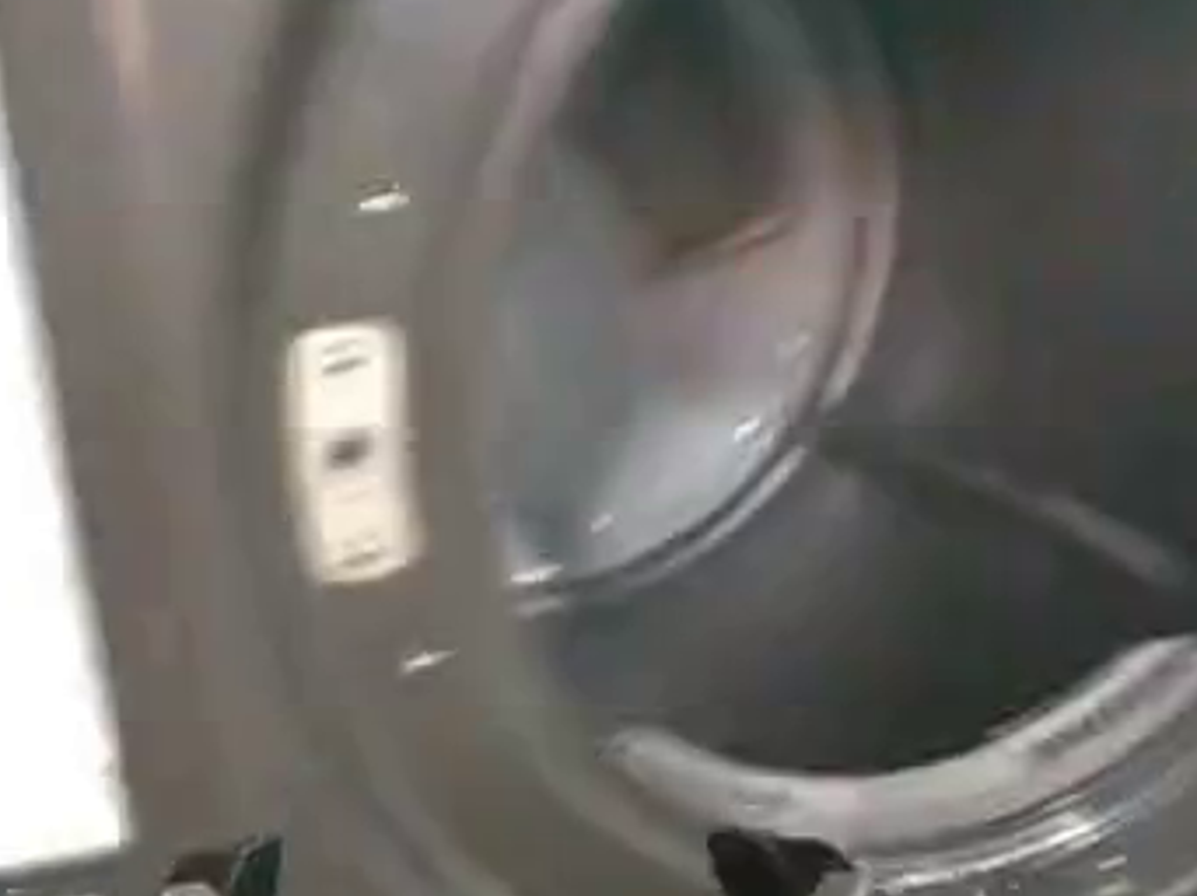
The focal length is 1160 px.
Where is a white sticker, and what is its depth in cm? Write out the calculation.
Pixel: (341, 369)
Endpoints: (340, 328), (362, 582)
Size in pixels = sqrt((362 - 340)^2 + (582 - 328)^2) = 255 px
Actual size ≈ 8.4 cm
Depth = focal length * actual size / size in pixels = 1160 * 8.4 / 255 = 38.2 cm
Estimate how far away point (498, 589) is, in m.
0.409
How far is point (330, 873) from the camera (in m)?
0.414
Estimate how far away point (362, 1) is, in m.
0.317
